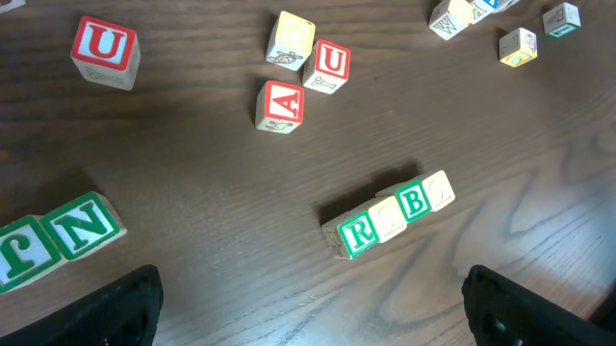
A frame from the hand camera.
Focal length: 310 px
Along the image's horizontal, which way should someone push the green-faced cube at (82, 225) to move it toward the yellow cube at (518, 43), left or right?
Right
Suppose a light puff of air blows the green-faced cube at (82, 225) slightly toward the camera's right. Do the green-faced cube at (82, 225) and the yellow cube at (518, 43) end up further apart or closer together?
Closer together
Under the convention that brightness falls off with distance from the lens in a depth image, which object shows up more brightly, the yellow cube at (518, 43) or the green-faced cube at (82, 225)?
The green-faced cube
